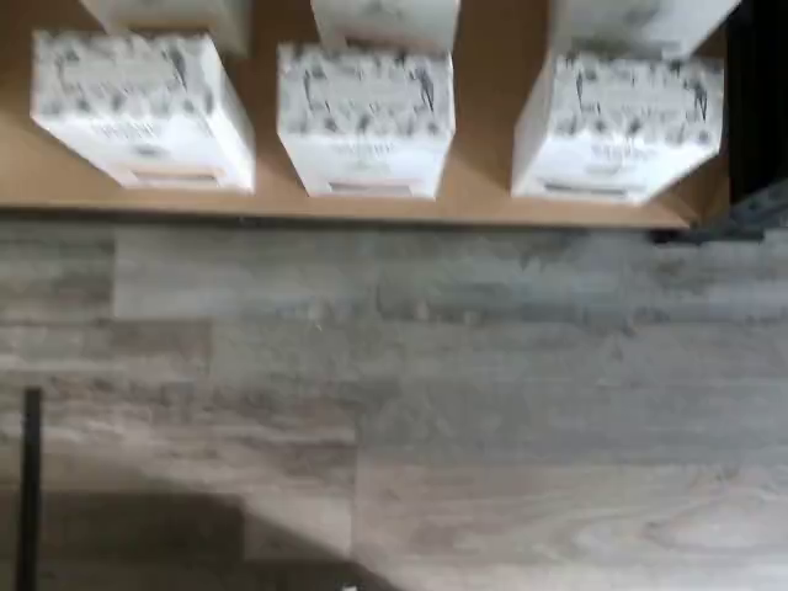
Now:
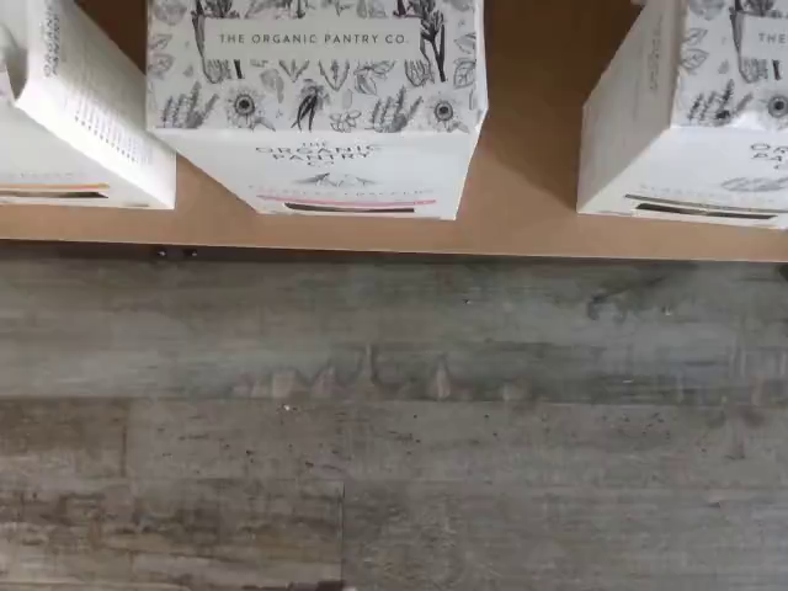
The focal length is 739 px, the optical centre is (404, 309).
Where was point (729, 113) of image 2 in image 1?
[575, 130]
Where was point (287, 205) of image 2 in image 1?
[333, 185]
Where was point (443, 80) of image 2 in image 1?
[433, 112]
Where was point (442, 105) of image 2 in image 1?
[432, 125]
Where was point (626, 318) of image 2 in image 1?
[545, 267]
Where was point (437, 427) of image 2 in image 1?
[420, 339]
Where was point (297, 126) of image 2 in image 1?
[356, 134]
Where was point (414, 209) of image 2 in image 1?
[409, 187]
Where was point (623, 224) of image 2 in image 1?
[539, 203]
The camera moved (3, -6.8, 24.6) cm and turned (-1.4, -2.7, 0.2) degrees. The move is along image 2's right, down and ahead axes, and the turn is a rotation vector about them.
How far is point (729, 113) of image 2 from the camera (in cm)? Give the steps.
Match in image 1: (575, 130)
Lens distortion: small
Without the rotation = (575, 130) rotated by (1.4, 2.7, -0.2) degrees = (613, 108)
Parallax in x = 613 - 729 = -116 px
Pixels from centre = 613 - 404 = 209 px
Depth = (focal length * move right - pixels from centre * move ahead) / parallax = (739 * 3 - 209 * 24.6) / (-116) = (2217 - 5141.4) / (-116) = -2924.4 / (-116) = 25.2 cm
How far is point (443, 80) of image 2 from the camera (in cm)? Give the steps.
Match in image 1: (433, 112)
Lens distortion: small
Without the rotation = (433, 112) rotated by (1.4, 2.7, -0.2) degrees = (468, 92)
Parallax in x = 468 - 443 = 25 px
Pixels from centre = 468 - 404 = 64 px
Depth = (focal length * move right - pixels from centre * move ahead) / parallax = (739 * 3 - 64 * 24.6) / 25 = (2217 - 1574.4) / 25 = 642.6 / 25 = 25.7 cm
